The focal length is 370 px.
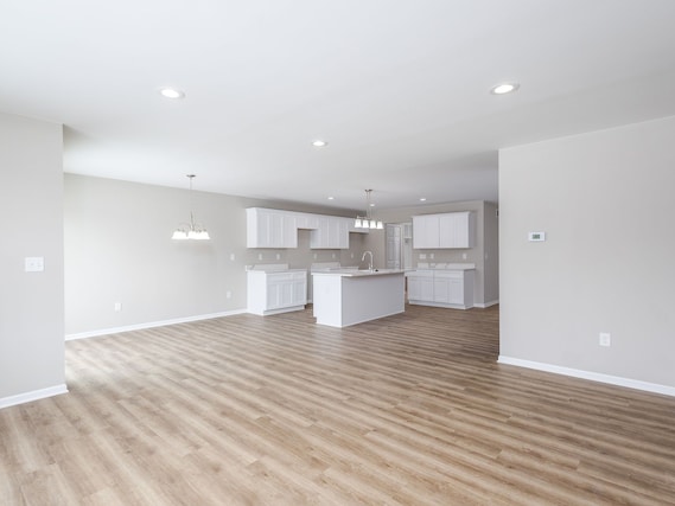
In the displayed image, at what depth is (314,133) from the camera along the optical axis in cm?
361

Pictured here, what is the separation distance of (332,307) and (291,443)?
385 centimetres

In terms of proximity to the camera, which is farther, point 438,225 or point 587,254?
point 438,225

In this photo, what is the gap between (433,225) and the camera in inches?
343

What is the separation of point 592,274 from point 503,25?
2.77m

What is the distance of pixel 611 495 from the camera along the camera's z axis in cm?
194

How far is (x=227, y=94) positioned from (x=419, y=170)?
10.6 feet

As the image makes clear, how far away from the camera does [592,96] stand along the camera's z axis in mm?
2832

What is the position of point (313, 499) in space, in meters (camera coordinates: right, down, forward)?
(-0.12, 1.27, 1.87)

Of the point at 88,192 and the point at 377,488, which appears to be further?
the point at 88,192

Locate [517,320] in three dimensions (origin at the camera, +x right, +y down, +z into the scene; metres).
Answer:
(1.98, 0.75, 4.13)

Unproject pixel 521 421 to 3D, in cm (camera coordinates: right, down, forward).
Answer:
(136, 125, 277)

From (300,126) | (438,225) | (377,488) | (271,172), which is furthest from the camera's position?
(438,225)

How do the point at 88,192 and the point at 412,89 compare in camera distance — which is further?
the point at 88,192

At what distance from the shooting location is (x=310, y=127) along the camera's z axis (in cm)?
344

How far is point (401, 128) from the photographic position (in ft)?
11.4

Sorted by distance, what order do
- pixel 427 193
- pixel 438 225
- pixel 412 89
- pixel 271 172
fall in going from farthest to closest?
pixel 438 225 → pixel 427 193 → pixel 271 172 → pixel 412 89

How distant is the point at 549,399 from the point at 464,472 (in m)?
1.51

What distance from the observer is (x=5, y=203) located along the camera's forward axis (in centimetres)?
294

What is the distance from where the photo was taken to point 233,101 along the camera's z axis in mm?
2813

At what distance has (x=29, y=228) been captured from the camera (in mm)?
3059

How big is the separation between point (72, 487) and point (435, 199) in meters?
7.57

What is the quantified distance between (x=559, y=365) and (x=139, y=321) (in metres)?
5.98
